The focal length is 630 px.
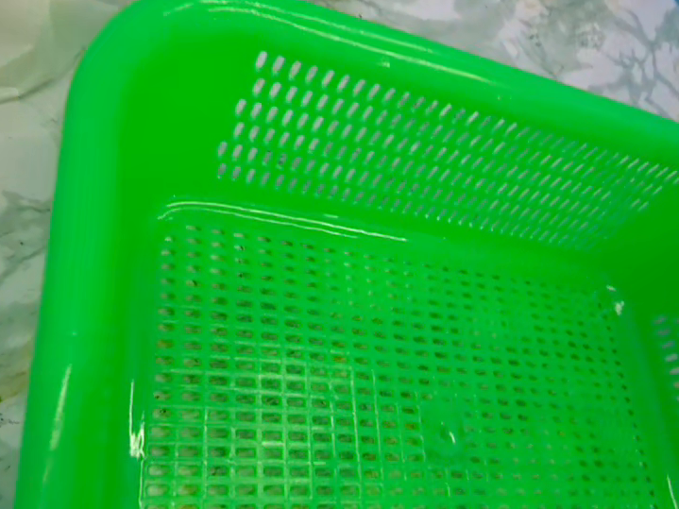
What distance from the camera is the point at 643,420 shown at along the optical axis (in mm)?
379

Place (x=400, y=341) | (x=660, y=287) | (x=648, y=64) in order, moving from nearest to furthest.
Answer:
1. (x=400, y=341)
2. (x=660, y=287)
3. (x=648, y=64)

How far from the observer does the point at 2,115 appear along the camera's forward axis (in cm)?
26.2

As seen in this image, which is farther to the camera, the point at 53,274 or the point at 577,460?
the point at 577,460

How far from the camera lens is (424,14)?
1.405ft

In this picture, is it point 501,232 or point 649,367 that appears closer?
point 501,232

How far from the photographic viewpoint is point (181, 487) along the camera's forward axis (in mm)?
246

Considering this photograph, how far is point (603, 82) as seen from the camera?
0.51 metres

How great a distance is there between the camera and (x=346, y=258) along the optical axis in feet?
1.06

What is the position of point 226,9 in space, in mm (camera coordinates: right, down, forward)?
(-42, -84, 225)

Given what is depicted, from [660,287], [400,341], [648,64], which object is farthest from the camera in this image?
[648,64]

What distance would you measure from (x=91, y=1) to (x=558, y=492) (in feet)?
1.03

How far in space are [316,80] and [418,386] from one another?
0.15 metres

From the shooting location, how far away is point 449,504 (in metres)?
0.30

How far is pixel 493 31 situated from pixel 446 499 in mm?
304

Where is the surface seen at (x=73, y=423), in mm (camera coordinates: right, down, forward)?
(-67, 39, 156)

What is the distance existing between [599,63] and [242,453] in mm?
407

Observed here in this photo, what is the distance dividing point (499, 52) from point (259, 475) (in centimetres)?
32.3

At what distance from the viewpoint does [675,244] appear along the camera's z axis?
38.0cm

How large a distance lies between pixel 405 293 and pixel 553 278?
0.11 m

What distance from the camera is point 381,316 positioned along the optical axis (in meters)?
0.32

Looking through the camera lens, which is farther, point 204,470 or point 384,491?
point 384,491

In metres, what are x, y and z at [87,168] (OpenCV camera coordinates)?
(-0.075, -0.024, 0.181)
